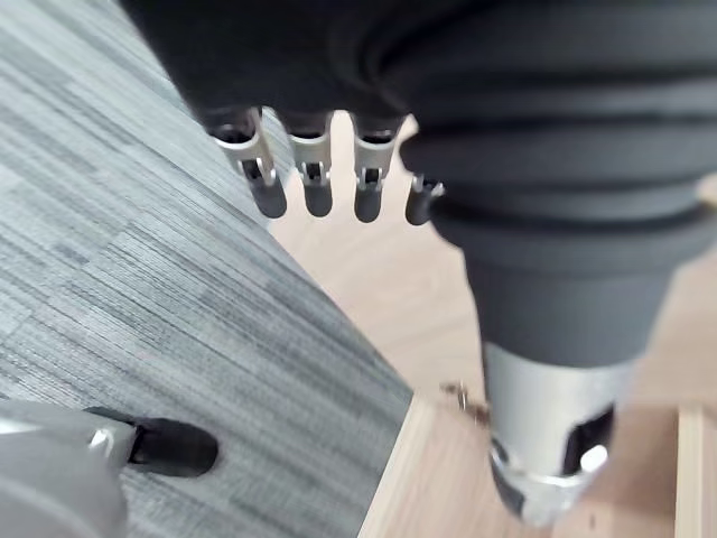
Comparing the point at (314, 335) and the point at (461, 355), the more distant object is the point at (314, 335).
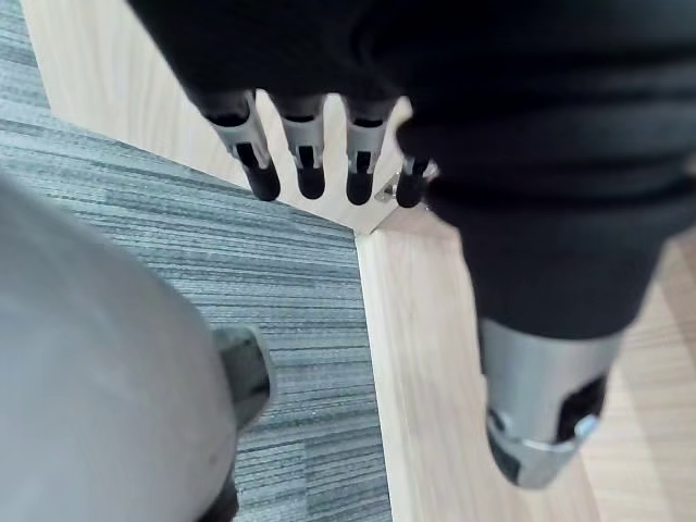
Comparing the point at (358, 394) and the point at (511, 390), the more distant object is the point at (358, 394).
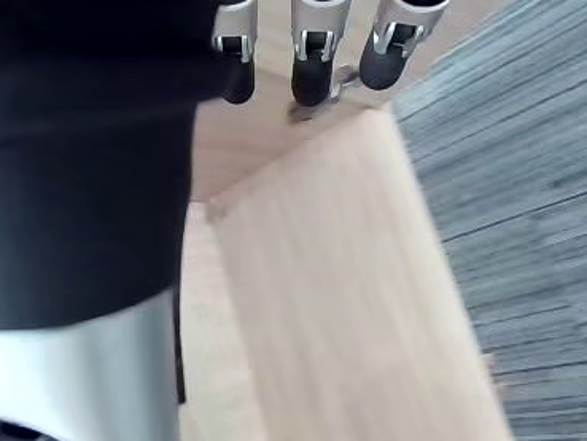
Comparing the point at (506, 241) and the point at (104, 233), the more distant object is the point at (506, 241).
